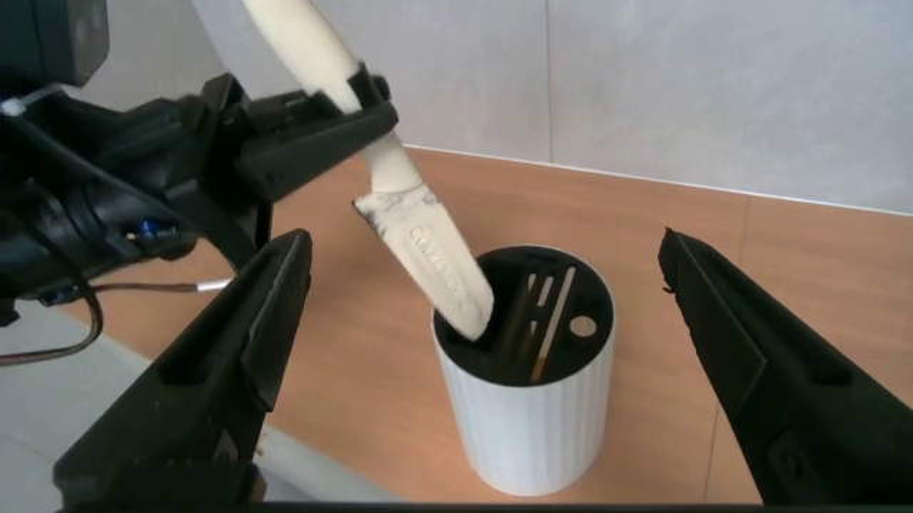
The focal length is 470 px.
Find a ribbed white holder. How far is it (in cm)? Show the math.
Pixel: (531, 426)
Opposite edges: (455, 415), (607, 400)
Size in the image = sqrt((607 - 455)^2 + (415 - 400)^2) = 153 px
True size ≈ 12.8 cm
Distance = focal length * true size / size in the image = 470 * 12.8 / 153 = 39.3 cm
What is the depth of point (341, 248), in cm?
82.4
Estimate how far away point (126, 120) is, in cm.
21.9
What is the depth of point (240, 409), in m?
0.085
